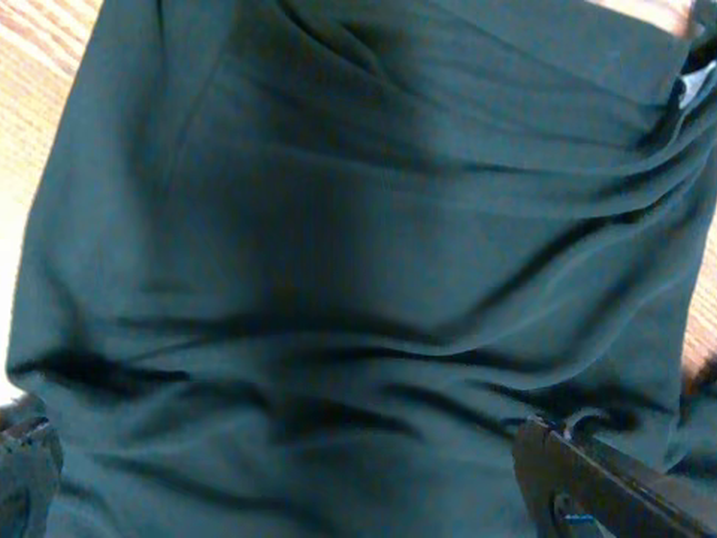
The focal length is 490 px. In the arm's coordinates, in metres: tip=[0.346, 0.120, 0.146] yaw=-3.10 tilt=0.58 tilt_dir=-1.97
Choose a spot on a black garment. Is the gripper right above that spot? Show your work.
Black garment: at (372, 211)
Where the gripper would land: (201, 354)
Error right in the picture ≈ 0.092 m
Error up in the picture ≈ 0.079 m
Picture right, in the arm's axes = (cos(yaw), sin(yaw)) = (cos(-3.10), sin(-3.10)) = (-0.999, -0.042)
Picture up, in the arm's axes = (-sin(yaw), cos(yaw)) = (0.042, -0.999)
Move = error right × picture right + error up × picture up = 0.092 × (-0.999, -0.042) + 0.079 × (0.042, -0.999) = (-0.089, -0.083) m
Target = tip + move = (0.346, 0.120) + (-0.089, -0.083) = (0.257, 0.037) m
Length of the move = √((-0.089)² + (-0.083)²) = 0.122 m
Lined up (within 0.02 m)? 0.122 ≥ 0.02, so no
